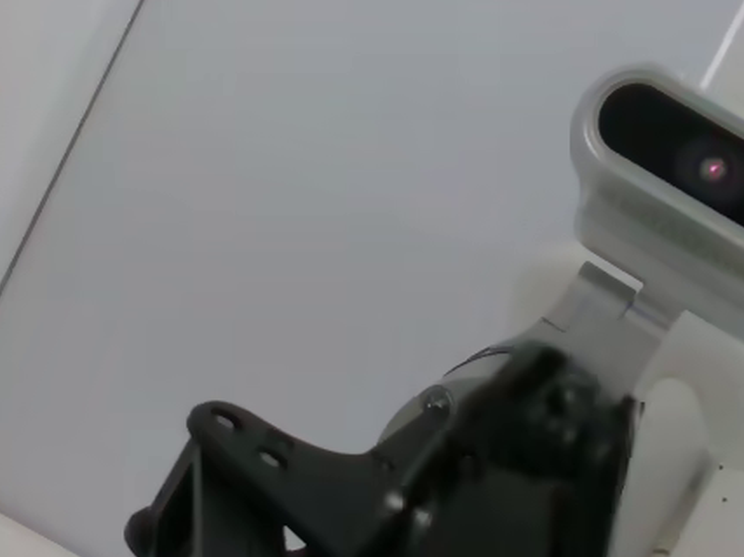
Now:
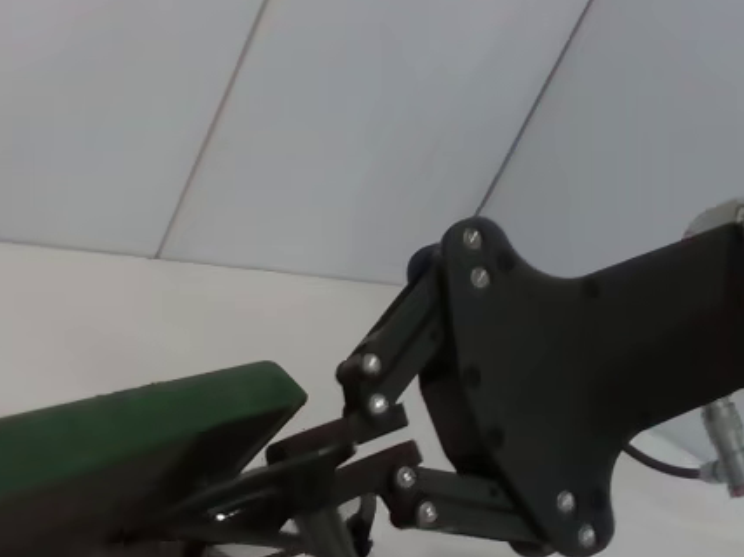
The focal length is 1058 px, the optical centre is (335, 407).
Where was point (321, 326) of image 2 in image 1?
out of view
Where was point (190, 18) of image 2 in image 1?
out of view
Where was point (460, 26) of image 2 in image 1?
out of view
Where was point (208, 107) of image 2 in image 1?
out of view
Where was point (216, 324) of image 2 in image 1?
out of view
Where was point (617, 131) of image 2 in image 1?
[114, 281]
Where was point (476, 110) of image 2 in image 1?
out of view
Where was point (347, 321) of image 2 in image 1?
out of view
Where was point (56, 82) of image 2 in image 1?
out of view
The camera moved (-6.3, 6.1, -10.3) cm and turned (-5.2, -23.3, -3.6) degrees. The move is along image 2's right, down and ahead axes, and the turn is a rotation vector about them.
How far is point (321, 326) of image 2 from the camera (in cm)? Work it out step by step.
Match in image 1: out of view, so can't triangulate
Depth by eye ≈ 67.1 cm
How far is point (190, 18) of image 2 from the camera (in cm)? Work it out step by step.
Match in image 1: out of view, so can't triangulate
Depth by eye ≈ 53.9 cm
